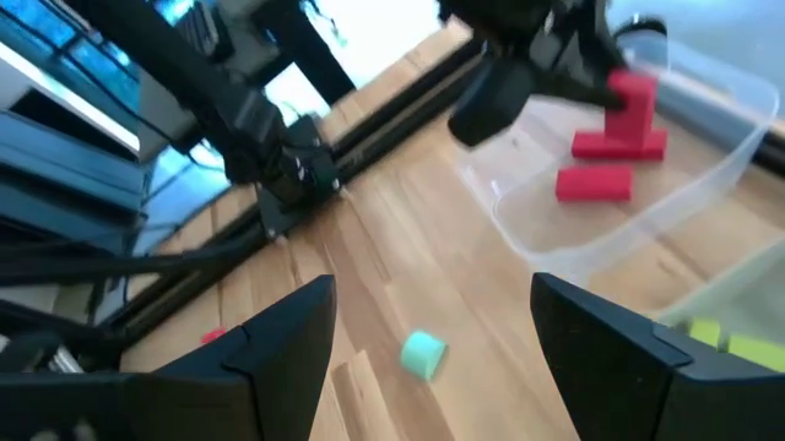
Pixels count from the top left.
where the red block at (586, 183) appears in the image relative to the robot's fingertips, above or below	Above
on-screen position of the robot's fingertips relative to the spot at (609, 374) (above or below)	Above
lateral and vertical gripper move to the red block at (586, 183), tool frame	Right: 16 centimetres, down: 4 centimetres
